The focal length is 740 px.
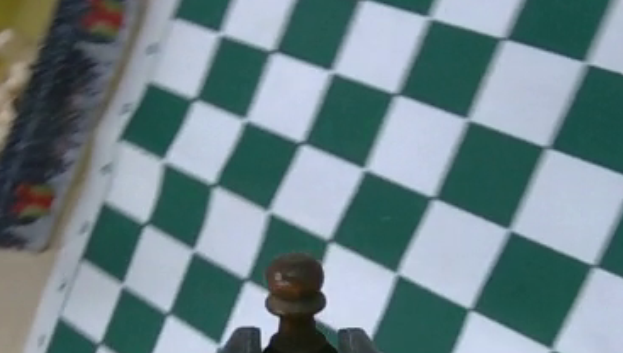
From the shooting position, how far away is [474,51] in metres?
0.331

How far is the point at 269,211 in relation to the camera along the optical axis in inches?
14.53

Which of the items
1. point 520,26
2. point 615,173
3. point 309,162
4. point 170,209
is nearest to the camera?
point 615,173

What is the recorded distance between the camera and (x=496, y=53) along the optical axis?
326 mm

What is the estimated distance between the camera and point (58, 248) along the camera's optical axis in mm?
439

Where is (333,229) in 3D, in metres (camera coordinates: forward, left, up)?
(0.349, -0.010, -0.026)

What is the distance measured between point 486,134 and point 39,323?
0.935 ft

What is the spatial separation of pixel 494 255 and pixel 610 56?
91mm

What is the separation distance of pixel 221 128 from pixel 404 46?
106mm

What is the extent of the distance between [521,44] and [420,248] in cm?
9.7

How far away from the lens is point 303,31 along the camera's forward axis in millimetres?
377

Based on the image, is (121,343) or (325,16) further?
(121,343)

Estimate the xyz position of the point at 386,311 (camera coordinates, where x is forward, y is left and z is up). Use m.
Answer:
(0.329, -0.034, -0.061)

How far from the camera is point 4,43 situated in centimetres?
43.0

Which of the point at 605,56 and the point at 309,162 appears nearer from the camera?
the point at 605,56

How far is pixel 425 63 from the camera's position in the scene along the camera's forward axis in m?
0.342

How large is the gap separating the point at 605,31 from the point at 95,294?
295mm

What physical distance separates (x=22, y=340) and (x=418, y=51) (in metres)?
0.291

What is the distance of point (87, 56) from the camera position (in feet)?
1.363

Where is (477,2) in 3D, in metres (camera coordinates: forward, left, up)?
(0.334, -0.073, 0.075)

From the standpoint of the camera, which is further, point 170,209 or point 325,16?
point 170,209

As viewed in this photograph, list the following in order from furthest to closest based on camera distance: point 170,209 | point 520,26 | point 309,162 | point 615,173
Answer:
point 170,209
point 309,162
point 520,26
point 615,173

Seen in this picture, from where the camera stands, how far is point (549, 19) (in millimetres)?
317
